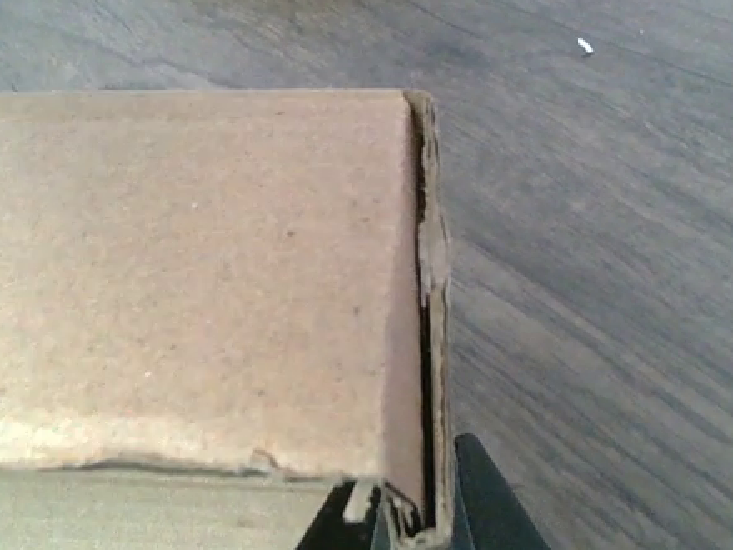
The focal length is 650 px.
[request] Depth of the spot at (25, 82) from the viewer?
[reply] The spot at (25, 82) sits 0.384 m from the camera.
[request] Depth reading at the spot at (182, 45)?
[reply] The spot at (182, 45) appears at a camera distance of 0.379 m.
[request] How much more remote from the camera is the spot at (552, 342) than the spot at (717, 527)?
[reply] The spot at (552, 342) sits deeper in the scene than the spot at (717, 527), by 0.043 m.
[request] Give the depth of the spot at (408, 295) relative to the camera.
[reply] The spot at (408, 295) has a depth from the camera of 0.066 m.
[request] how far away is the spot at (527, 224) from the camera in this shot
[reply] The spot at (527, 224) appears at a camera distance of 0.234 m.
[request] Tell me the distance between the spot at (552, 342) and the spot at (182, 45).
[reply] The spot at (552, 342) and the spot at (182, 45) are 0.288 m apart.
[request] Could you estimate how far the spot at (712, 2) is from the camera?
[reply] The spot at (712, 2) lies at roughly 0.306 m from the camera.
